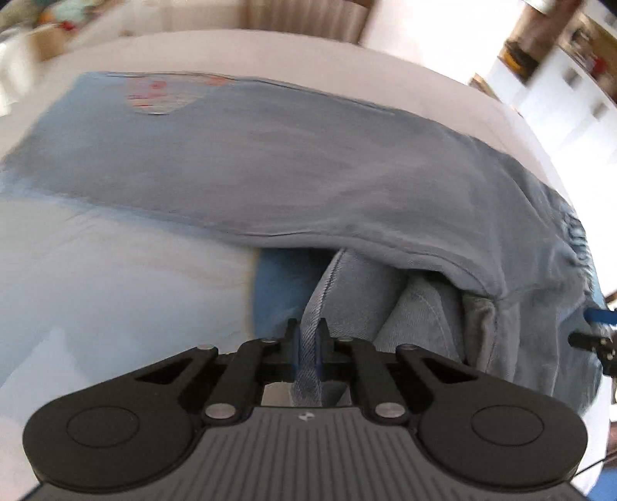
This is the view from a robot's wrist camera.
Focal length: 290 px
**What's the depth to point [172, 184]? Answer in centimeters. Use a full sentence.**
Looking through the camera, point [172, 184] is about 22.2 cm away.

**Can you tell me which is farther away, point [339, 140] or point [88, 198]? Use a full sentence.**
Of point [339, 140] and point [88, 198], the one farther from the camera is point [339, 140].

**i need the depth for point [65, 257]
Answer in centimeters. Use a full sentence.**
Point [65, 257] lies at roughly 17.8 cm from the camera.

